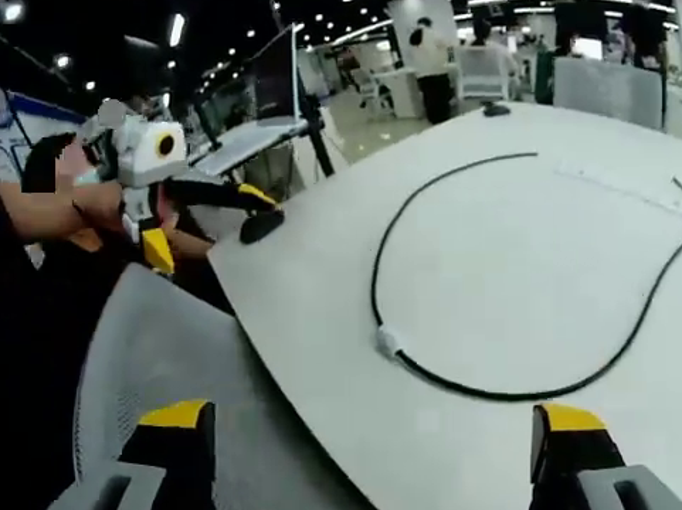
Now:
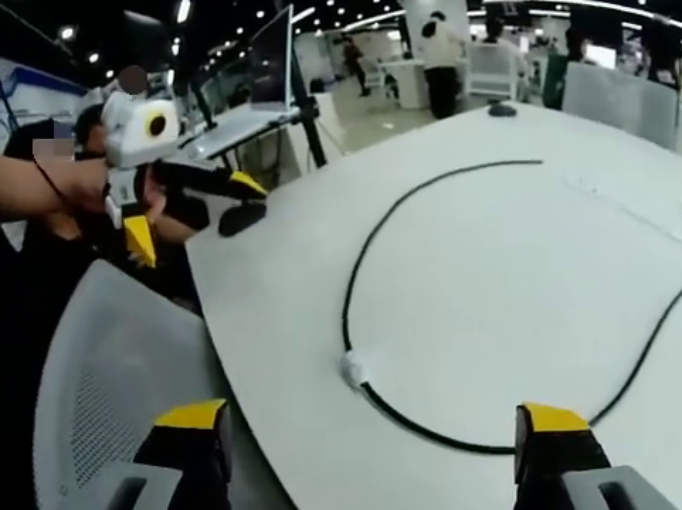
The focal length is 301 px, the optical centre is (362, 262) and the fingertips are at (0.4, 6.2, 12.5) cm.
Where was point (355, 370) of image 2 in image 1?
[389, 339]
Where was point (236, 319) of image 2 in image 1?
[268, 314]
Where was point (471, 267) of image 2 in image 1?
[480, 248]
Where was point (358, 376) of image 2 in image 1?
[393, 345]
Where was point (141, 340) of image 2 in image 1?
[178, 338]
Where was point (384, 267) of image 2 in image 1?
[403, 256]
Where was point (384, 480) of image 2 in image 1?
[425, 434]
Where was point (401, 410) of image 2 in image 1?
[434, 370]
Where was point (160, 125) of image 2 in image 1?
[169, 145]
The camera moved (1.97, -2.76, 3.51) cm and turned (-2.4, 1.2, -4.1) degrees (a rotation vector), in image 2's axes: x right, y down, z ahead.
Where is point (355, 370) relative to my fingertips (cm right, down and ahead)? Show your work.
In image 1: (389, 339)
Lens distortion: small
With the camera's turn undone = (389, 339) rotated by (2.4, -1.2, 4.1) degrees = (377, 327)
Disparity in y = 327 - 370 = -43 px
Pixels from centre = 327 - 262 = 65 px
Depth = (focal length * move down - pixels from centre * move ahead) / disparity = (301 * (-2.76) - 65 * 3.51) / (-43) = (-830.76 - 228.15) / (-43) = -1058.91 / (-43) = 24.6 cm
Right of the camera ~ -0.6 cm
Down from the camera ~ 9.3 cm
Offset = (right, down, depth) - fingertips = (-0.6, 9.3, 24.6) - (0.4, 6.2, 12.5) = (-1.0, 3.1, 12.1) cm
Is that point where the fingertips would close? no
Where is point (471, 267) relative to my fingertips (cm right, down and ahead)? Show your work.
In image 1: (480, 248)
Lens distortion: small
With the camera's turn undone = (480, 248) rotated by (2.4, -1.2, 4.1) degrees = (474, 244)
Disparity in y = 244 - 267 = -23 px
Pixels from centre = 244 - 262 = -18 px
Depth = (focal length * move down - pixels from centre * move ahead) / disparity = (301 * (-2.76) - (-18) * 3.51) / (-23) = (-830.76 - (-63.18)) / (-23) = -767.58 / (-23) = 33.4 cm
Right of the camera ~ 12.7 cm
Down from the camera ~ 0.6 cm
Offset = (right, down, depth) - fingertips = (12.7, 0.6, 33.4) - (0.4, 6.2, 12.5) = (12.3, -5.6, 20.9) cm
Is that point where the fingertips would close? no
